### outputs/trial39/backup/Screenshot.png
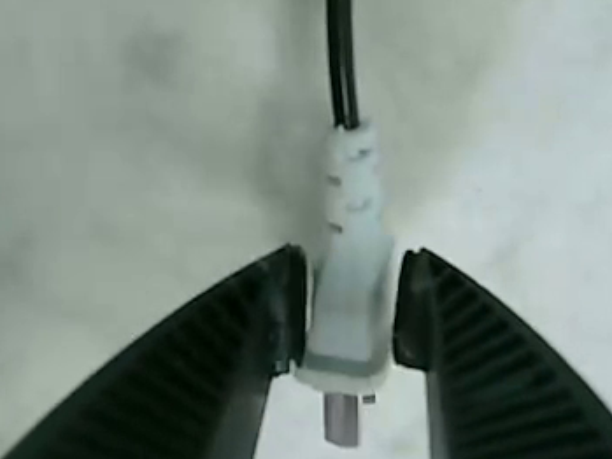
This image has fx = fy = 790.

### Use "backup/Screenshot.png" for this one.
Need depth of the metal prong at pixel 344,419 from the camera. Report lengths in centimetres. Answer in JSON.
{"value_cm": 13.6}

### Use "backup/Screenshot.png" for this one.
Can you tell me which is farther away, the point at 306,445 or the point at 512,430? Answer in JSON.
{"value": "point at 306,445"}

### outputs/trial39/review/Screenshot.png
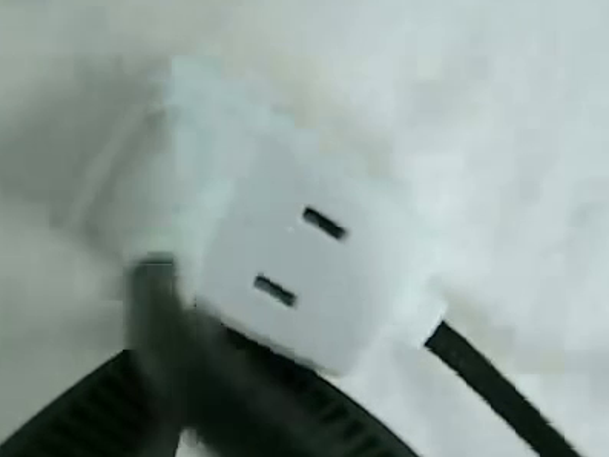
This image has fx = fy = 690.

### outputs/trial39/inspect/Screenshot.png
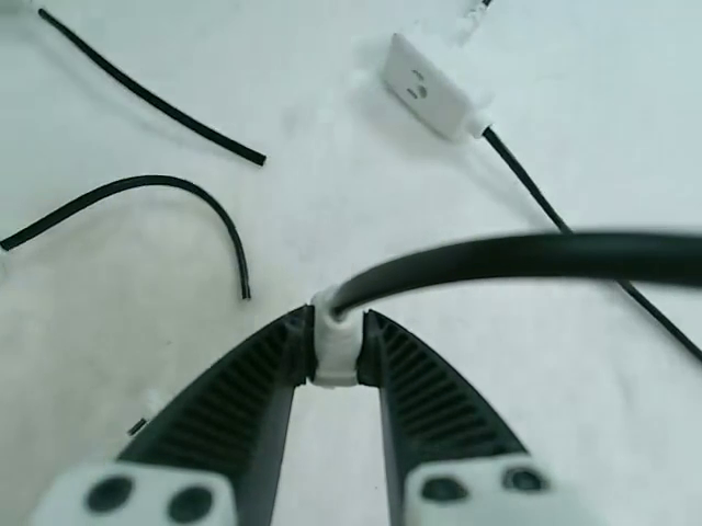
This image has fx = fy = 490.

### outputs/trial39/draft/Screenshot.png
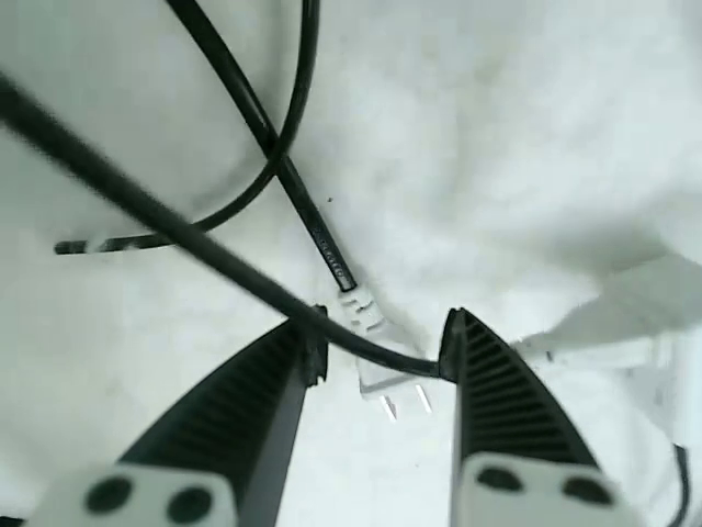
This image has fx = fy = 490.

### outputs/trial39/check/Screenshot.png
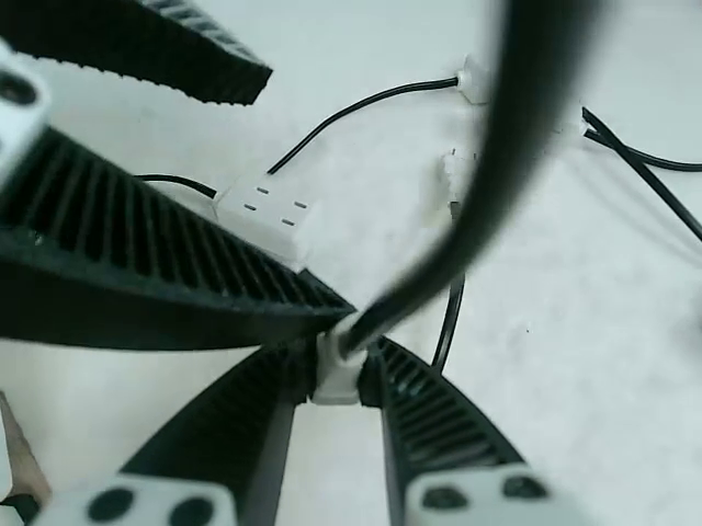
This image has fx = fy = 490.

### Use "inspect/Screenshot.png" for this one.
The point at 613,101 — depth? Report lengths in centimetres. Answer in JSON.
{"value_cm": 23.7}

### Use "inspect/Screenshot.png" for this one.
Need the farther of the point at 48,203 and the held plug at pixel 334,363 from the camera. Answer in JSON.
{"value": "point at 48,203"}

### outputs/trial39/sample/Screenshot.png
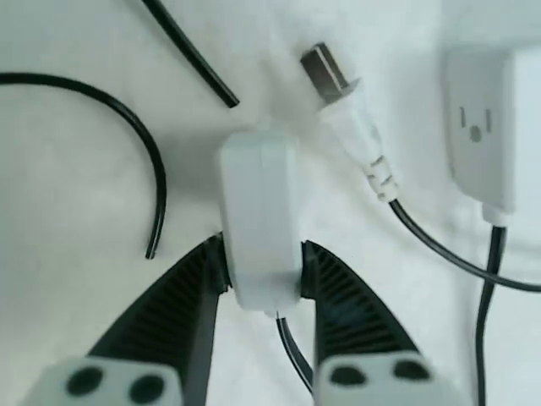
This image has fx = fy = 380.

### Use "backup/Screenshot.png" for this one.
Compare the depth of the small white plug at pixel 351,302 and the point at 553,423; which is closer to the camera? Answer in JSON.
{"value": "point at 553,423"}

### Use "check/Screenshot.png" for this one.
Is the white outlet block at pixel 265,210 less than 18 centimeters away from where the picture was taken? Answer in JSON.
{"value": false}

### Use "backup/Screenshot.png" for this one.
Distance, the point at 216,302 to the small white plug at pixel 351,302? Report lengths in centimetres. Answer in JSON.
{"value_cm": 2.2}

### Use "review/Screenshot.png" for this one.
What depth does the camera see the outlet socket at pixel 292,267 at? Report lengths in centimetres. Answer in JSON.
{"value_cm": 11.4}

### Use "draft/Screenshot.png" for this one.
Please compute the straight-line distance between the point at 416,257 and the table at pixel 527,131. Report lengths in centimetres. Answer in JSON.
{"value_cm": 4.5}

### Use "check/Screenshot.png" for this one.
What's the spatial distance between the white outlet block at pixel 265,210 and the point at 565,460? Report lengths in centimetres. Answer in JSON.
{"value_cm": 17.7}

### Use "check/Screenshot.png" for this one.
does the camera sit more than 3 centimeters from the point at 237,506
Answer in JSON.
{"value": true}

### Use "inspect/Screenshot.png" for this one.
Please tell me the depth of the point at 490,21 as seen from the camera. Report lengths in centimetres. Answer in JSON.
{"value_cm": 25.3}

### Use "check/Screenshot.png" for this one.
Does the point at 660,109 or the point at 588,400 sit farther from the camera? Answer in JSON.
{"value": "point at 660,109"}

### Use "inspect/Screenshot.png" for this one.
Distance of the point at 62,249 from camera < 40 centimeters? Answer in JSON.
{"value": true}

